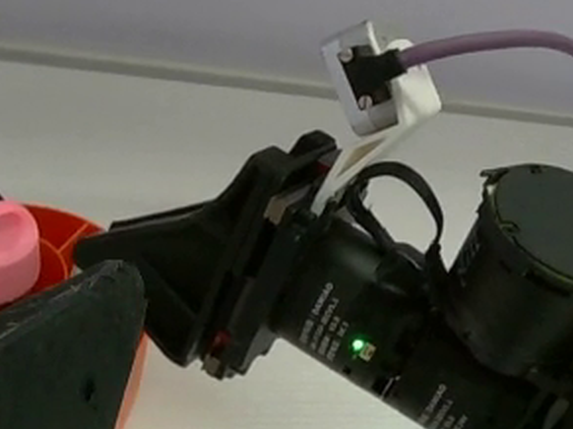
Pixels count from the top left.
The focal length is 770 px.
Q1. Is point (235, 124) at less than 200 cm from the camera?
a: Yes
b: No
A1. a

Q2. Is point (463, 61) at less than 40 cm from the camera?
a: No
b: Yes
A2. a

Q3. Is point (455, 75) at less than 100 cm from the camera?
a: No
b: Yes
A3. b

Q4. Is point (361, 406) at less than 91 cm from the camera?
a: No
b: Yes
A4. b

Q5. Is point (420, 140) at less than 42 cm from the camera?
a: Yes
b: No
A5. b

Q6. Is point (272, 288) at less than 12 cm from the camera?
a: No
b: Yes
A6. a

